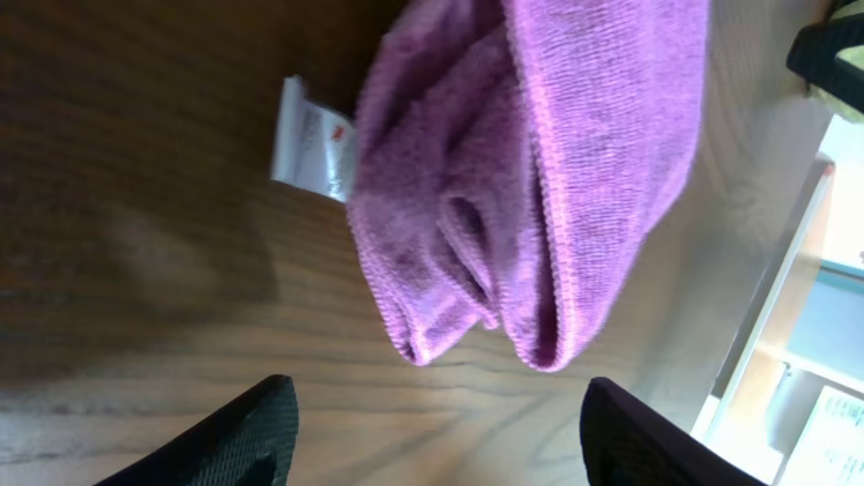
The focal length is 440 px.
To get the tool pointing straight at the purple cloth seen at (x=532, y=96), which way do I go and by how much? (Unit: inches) 0.9 right / 2.3 up
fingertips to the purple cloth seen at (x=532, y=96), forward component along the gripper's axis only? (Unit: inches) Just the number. 1.5
